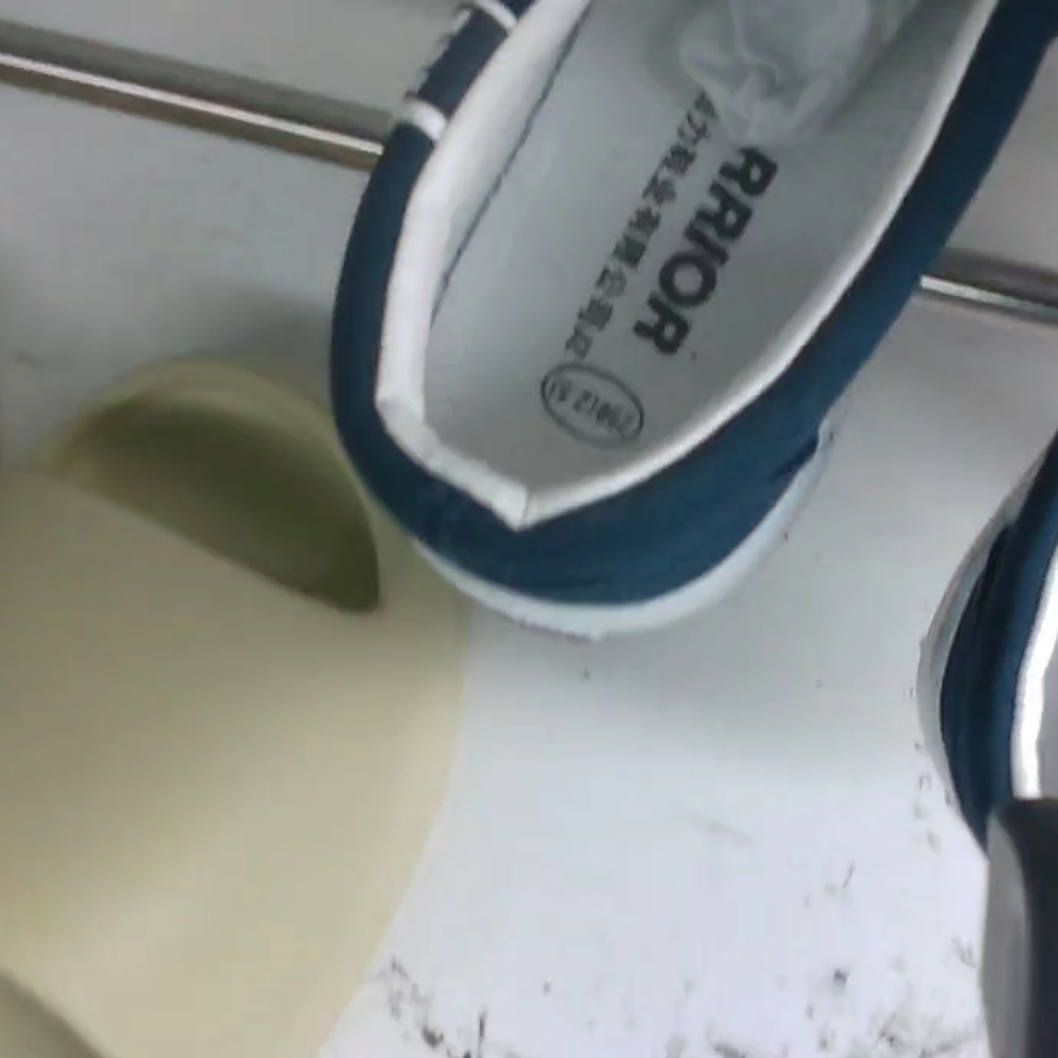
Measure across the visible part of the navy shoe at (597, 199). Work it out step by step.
True size ≈ 6.5 cm
Opposite edges: (411, 96), (871, 351)
Apparent size = √((871 − 411)² + (351 − 96)²) = 526 px
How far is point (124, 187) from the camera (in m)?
0.33
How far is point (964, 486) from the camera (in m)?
0.30
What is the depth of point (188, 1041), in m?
0.26
